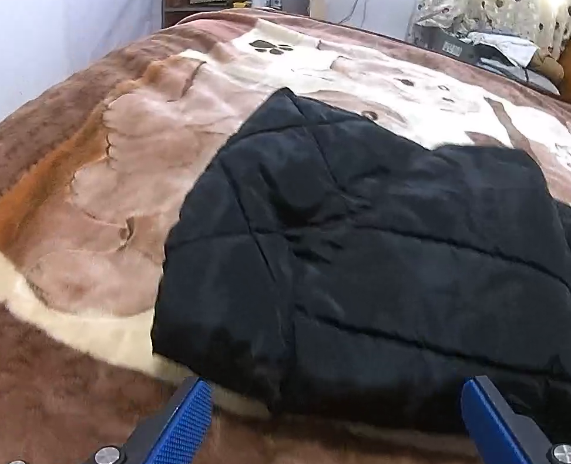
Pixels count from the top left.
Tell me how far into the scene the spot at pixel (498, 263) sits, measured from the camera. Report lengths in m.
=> approx. 0.227 metres
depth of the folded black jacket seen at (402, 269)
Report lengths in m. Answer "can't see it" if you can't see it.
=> approx. 0.232 metres
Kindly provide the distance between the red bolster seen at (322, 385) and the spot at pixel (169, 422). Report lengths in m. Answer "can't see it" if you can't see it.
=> can't see it
